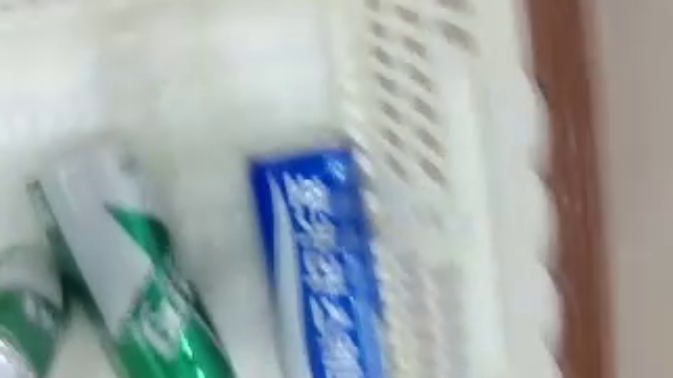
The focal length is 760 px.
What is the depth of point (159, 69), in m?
0.344
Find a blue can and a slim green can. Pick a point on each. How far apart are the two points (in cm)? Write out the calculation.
Blue can: pixel (316, 282), depth ≈ 33.5 cm
Slim green can: pixel (143, 303), depth ≈ 31.8 cm
Gap across the image ≈ 7.5 cm
Depth gap = 33.5 - 31.8 = 1.7 cm
Distance = √(gap across the image² + depth gap²) = √(7.5² + 1.7²) = 7.7 cm
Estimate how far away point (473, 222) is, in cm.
25.5
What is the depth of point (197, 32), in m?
0.344
